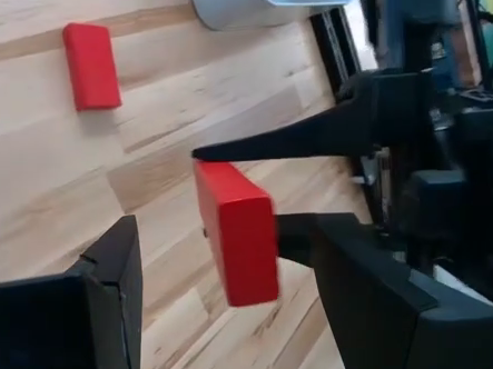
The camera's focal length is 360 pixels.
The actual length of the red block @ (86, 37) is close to 6.1 cm.
